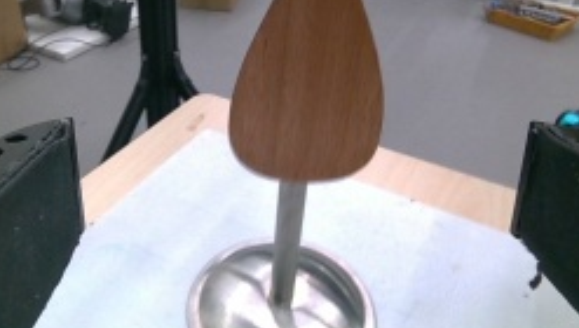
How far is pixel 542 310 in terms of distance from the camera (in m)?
0.44

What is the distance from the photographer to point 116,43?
2209 mm

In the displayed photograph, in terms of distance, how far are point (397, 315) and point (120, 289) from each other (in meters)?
0.22

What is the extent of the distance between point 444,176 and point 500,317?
0.655 ft

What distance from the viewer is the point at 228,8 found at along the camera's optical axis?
263.0 cm

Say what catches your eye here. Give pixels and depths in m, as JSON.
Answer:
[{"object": "wooden spatula", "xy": [310, 59], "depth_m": 0.224}, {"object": "steel pole", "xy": [287, 242], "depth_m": 0.363}]

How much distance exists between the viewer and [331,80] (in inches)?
9.05

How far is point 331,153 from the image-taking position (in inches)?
10.02

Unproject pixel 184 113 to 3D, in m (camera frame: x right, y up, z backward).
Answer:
(-0.141, 0.067, -0.663)

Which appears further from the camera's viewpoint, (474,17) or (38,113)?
(474,17)

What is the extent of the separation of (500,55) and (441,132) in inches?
33.20

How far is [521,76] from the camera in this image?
90.30 inches

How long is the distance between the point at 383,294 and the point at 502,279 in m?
0.11

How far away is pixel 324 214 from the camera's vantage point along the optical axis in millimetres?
508

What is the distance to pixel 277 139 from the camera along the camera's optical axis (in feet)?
0.82

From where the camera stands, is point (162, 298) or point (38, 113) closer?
point (162, 298)

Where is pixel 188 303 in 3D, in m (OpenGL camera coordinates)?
(-0.081, -0.110, -0.407)

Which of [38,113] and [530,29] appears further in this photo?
[530,29]
